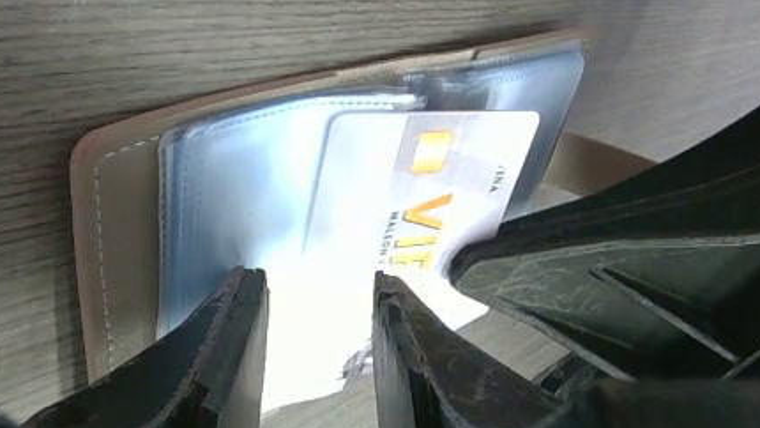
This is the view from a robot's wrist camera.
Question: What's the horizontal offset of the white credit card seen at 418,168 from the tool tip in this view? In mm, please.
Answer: 24 to the right

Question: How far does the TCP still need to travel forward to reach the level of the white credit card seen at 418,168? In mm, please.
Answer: 27

